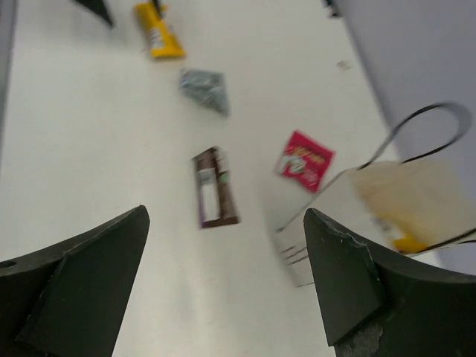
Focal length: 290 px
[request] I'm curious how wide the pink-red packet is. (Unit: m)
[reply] 0.083
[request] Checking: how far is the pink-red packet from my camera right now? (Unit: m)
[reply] 0.527
